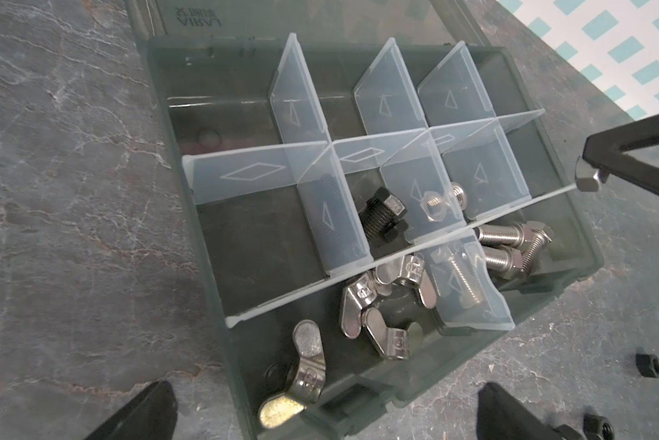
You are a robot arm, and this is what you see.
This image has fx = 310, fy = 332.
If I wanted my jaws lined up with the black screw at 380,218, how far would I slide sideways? 42 mm to the right to line up with the black screw at 380,218.
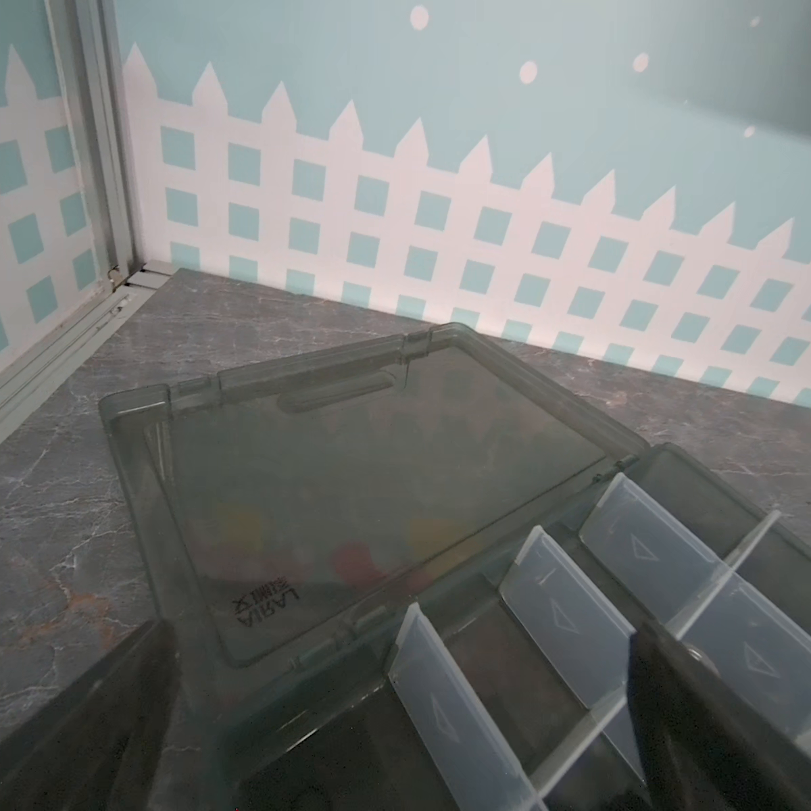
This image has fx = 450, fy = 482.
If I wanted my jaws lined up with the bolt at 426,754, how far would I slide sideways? 12 mm to the right to line up with the bolt at 426,754.
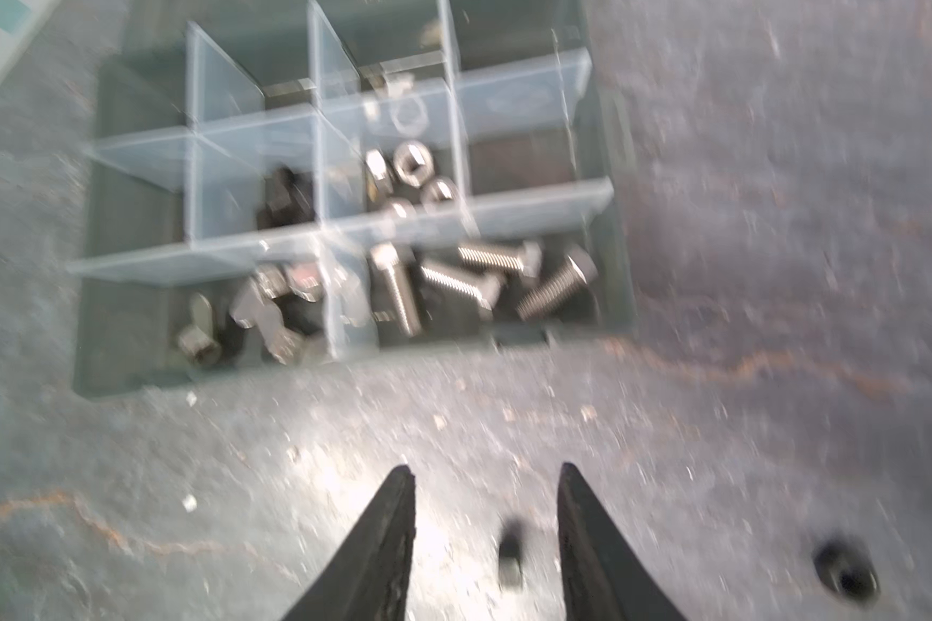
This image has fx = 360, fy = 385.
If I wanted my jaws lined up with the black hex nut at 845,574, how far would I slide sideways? 180 mm to the right to line up with the black hex nut at 845,574.
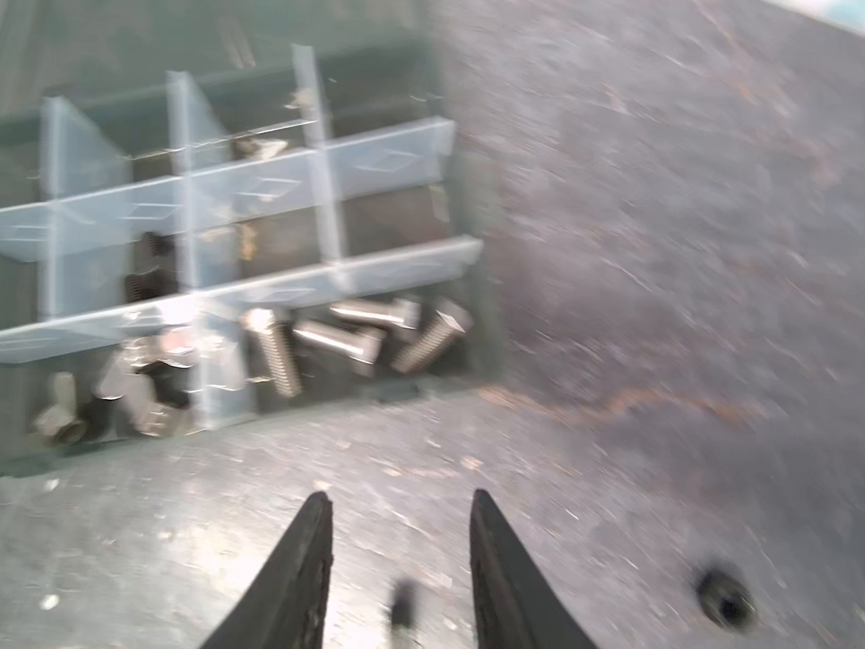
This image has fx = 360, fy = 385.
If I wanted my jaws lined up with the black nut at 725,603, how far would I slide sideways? 168 mm to the right to line up with the black nut at 725,603.
